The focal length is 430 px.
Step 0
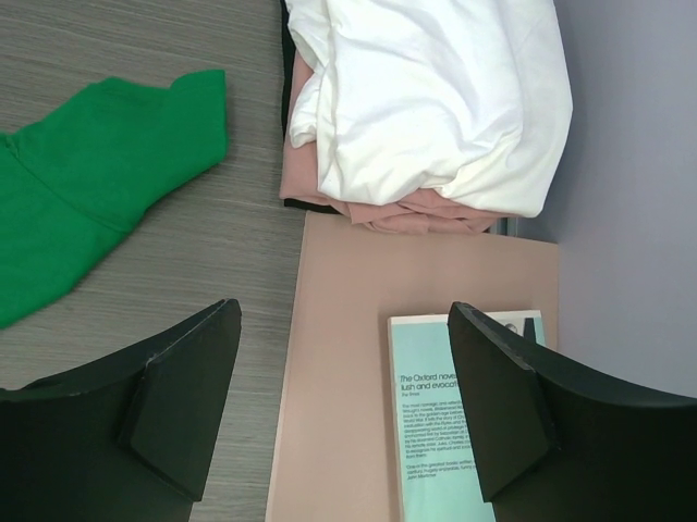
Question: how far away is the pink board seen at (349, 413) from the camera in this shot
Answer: 34.5cm

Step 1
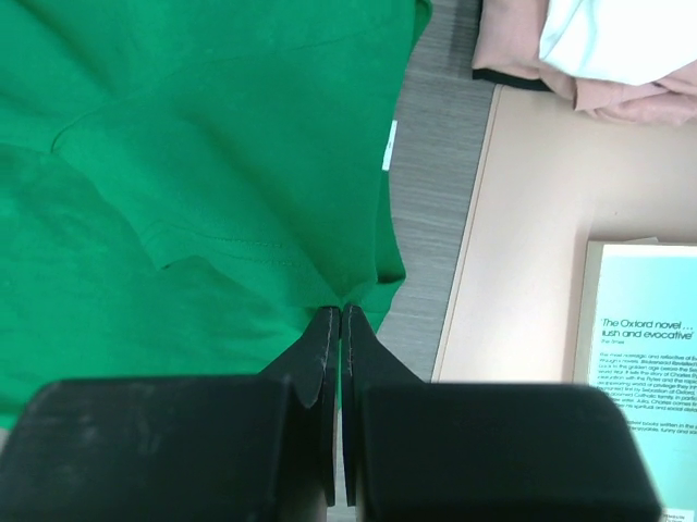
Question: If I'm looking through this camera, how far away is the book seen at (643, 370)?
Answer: 26.4cm

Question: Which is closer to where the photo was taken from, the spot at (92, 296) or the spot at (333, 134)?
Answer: the spot at (333, 134)

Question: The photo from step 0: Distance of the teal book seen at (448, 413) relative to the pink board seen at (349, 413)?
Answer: 7.9cm

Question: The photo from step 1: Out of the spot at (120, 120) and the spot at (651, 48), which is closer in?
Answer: the spot at (651, 48)

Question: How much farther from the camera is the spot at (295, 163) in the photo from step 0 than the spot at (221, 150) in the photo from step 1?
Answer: 9.7cm

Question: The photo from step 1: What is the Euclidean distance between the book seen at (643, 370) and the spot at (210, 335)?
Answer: 28.0cm

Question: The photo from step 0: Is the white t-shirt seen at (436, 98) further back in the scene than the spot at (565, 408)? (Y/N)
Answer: Y

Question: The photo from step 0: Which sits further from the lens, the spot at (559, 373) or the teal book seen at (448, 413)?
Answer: the teal book seen at (448, 413)

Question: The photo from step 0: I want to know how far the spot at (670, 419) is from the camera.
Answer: 4.7cm

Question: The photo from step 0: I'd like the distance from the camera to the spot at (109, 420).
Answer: 7.0cm

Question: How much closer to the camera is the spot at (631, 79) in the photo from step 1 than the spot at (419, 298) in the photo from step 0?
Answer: 16.4cm

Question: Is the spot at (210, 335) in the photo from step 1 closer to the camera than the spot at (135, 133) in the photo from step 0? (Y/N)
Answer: Y

